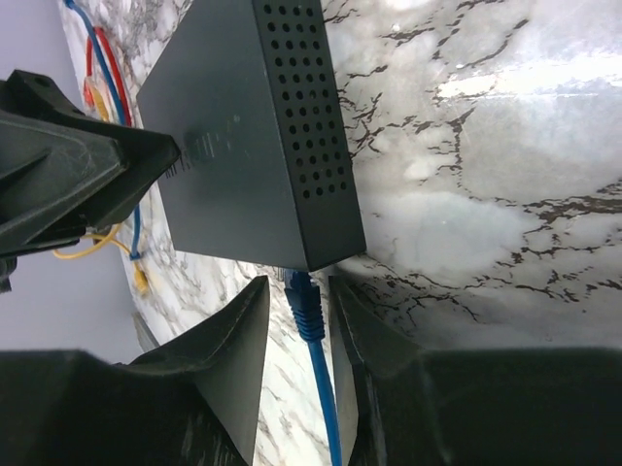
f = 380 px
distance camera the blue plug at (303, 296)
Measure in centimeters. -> 14.4 centimeters
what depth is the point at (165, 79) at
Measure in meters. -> 0.180 meters
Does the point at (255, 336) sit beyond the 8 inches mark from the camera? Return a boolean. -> false
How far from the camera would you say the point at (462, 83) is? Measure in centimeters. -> 8.9 centimeters
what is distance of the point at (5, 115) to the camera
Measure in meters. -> 0.163 meters
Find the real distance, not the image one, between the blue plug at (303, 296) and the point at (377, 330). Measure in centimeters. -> 5.7 centimeters
